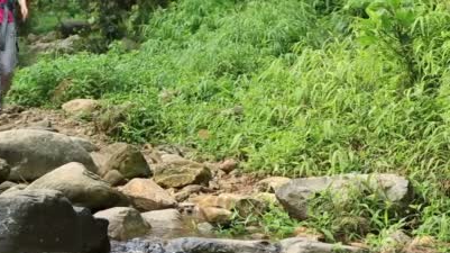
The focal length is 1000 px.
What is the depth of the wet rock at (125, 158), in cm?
697.7
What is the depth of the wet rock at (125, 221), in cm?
567.6
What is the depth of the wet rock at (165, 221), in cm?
589.8
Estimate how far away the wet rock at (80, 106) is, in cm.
900.8
